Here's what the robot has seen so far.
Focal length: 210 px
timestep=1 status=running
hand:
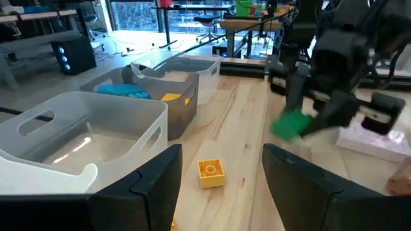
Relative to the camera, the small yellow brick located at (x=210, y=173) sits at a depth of 27.1 centimetres.
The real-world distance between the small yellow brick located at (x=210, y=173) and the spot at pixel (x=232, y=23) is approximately 175.3 centimetres.
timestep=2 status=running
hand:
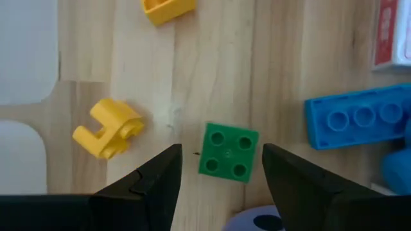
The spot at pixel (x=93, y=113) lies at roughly 11.6 centimetres from the camera.
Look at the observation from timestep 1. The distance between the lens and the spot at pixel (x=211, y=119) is 42.4 centimetres.
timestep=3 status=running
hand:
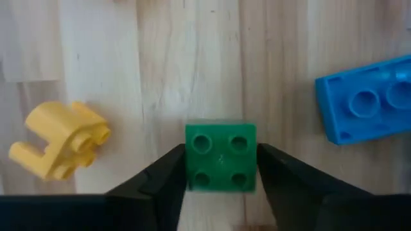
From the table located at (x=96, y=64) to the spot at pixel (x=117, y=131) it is 3.9 centimetres.
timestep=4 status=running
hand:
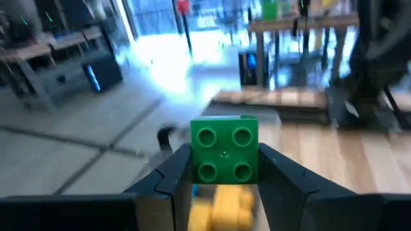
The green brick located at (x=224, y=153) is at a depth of 9.8 centimetres.
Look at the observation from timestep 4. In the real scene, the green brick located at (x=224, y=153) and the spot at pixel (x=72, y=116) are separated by 315.7 centimetres, point to point.
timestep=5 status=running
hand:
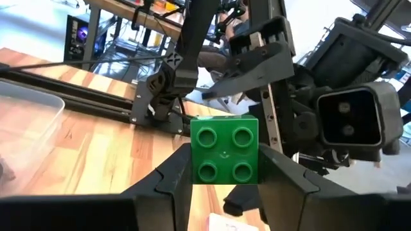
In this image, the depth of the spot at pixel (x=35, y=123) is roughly 36.8 centimetres.
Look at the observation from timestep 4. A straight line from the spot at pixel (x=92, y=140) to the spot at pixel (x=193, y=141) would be 237.9 centimetres long.
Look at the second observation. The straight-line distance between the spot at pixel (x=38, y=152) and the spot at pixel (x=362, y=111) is 22.0 centimetres.
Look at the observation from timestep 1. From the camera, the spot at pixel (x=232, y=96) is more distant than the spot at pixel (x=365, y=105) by 24.4 centimetres.
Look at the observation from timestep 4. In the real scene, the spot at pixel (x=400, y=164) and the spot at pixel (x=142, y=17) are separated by 519.9 centimetres, point to point.
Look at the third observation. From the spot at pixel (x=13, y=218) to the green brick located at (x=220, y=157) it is 6.8 centimetres.
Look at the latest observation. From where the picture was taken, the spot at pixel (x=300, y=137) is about 17.6 centimetres away.
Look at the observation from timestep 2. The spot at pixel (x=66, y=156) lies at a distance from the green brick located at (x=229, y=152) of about 11.8 centimetres.
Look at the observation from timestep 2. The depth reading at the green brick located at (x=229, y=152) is 12.6 centimetres.
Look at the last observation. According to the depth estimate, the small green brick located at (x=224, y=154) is 9.9 centimetres from the camera.
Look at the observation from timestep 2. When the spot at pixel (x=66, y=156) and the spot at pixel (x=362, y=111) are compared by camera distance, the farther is the spot at pixel (x=66, y=156).
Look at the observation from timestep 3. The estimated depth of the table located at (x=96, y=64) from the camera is 11.4 centimetres.
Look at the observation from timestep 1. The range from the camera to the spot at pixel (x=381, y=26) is 26.3 centimetres.
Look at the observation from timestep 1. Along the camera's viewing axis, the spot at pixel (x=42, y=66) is 331.1 centimetres out.
